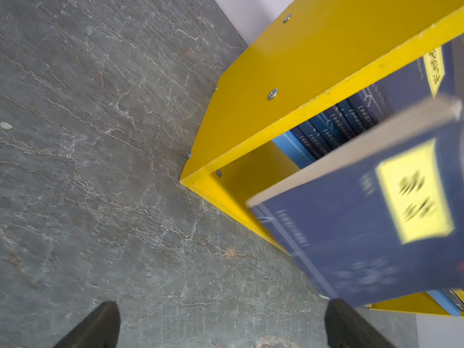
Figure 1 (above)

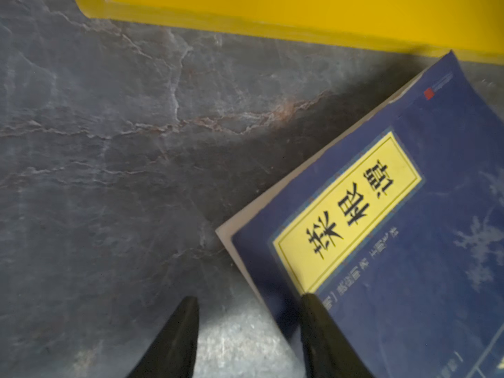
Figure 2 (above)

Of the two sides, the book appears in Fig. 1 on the right.
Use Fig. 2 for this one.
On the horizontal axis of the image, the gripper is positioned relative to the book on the left.
